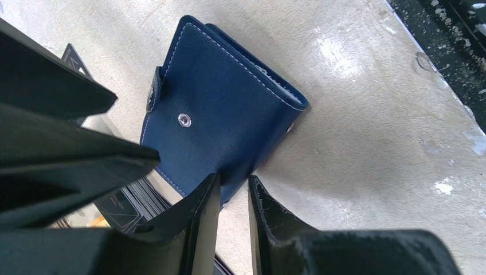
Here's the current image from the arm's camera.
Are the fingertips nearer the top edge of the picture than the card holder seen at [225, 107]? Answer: no
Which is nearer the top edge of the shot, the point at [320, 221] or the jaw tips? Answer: the jaw tips
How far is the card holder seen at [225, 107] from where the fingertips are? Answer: 0.045 m
